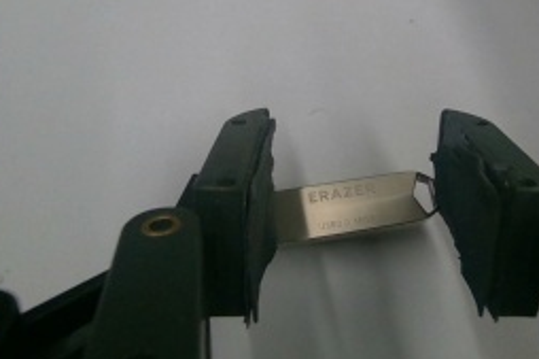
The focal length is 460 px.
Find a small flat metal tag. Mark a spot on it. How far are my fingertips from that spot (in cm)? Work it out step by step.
Where the fingertips would meet: pixel (351, 143), depth ≈ 11.2 cm
Small flat metal tag: pixel (355, 207), depth ≈ 9.3 cm
Forward = object depth - fingertip depth = 9.3 - 11.2 = -1.9 cm
Right of the fingertips ≈ -0.1 cm
Down from the fingertips ≈ 1.2 cm
Straight-line distance = sqrt(forward^2 + right^2 + down^2) = sqrt((-1.9)^2 + (-0.1)^2 + 1.2^2) = 2.2 cm
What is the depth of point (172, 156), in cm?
11.7
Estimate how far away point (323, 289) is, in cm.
10.5
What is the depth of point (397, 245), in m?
0.111
